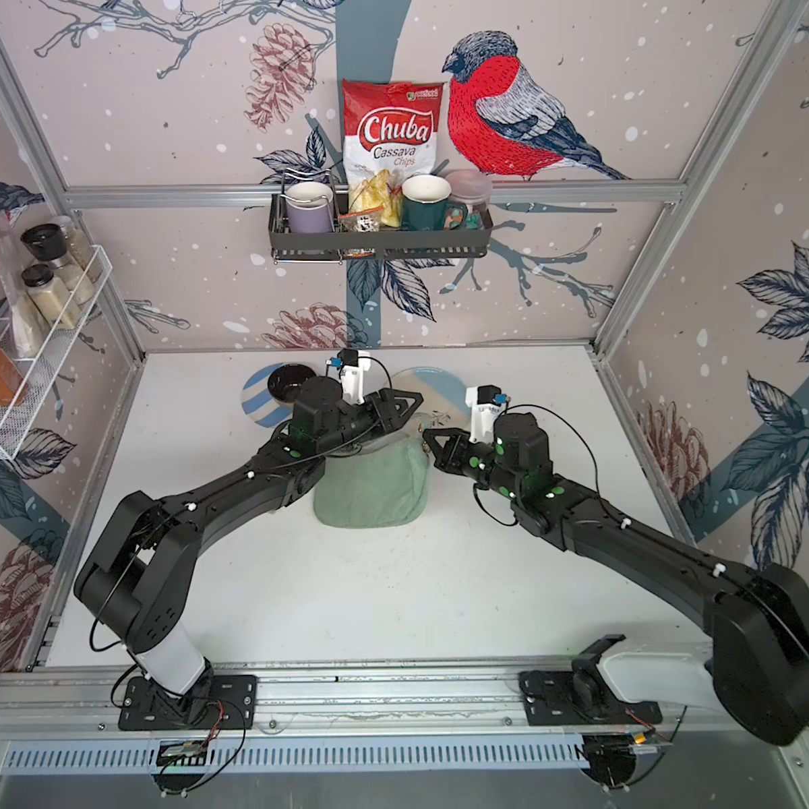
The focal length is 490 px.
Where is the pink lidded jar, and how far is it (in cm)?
(471, 189), 86.0 cm
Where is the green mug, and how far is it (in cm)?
(427, 201), 81.3 cm
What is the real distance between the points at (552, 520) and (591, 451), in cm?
18.5
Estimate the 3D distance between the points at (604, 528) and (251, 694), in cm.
56.8
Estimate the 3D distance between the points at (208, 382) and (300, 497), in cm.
58.0
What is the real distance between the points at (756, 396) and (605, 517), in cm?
47.5
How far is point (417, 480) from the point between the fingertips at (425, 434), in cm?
8.4
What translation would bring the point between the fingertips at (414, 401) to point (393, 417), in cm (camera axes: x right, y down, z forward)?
-4.2, 2.2, -7.3
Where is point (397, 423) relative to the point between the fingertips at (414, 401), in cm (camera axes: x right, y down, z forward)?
-3.6, 3.1, -7.4
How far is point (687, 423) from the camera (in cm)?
98.2
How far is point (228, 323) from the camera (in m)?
1.23
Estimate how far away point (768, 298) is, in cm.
78.8
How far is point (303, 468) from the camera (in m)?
0.65
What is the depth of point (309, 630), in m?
0.82
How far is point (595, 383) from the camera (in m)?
1.18
